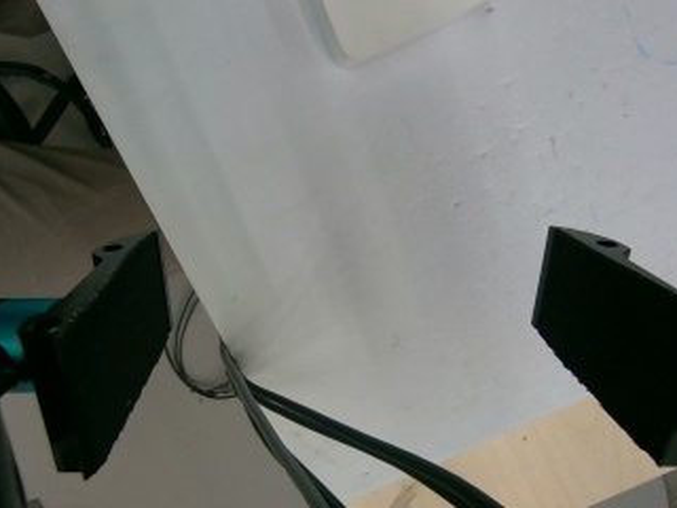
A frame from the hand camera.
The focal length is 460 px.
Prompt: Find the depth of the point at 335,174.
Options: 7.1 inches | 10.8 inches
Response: 10.8 inches

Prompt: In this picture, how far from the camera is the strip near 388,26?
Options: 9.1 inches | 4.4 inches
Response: 9.1 inches

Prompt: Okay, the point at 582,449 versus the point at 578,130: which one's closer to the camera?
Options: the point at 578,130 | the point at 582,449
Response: the point at 578,130

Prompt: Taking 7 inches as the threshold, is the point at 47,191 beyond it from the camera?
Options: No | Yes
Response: Yes

